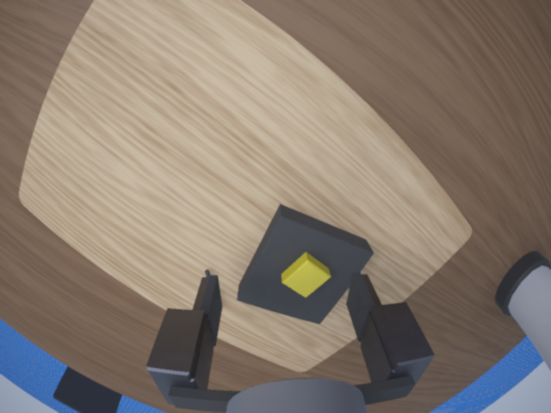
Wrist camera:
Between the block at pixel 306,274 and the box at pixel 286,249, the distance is 2.2 centimeters.
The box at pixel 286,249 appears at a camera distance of 18.6 centimeters.
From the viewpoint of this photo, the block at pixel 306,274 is 18.1 centimeters away.
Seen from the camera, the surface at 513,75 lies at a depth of 15.3 centimeters.
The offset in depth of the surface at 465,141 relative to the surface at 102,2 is 5.1 centimeters.
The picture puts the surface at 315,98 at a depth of 16.5 centimeters.
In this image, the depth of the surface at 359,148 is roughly 17.9 centimeters.
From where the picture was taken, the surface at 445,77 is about 15.9 centimeters away.
